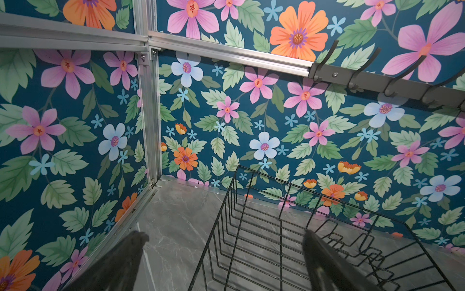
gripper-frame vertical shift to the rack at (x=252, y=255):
Down: 12.3 inches.
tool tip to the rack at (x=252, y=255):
14.6 inches.
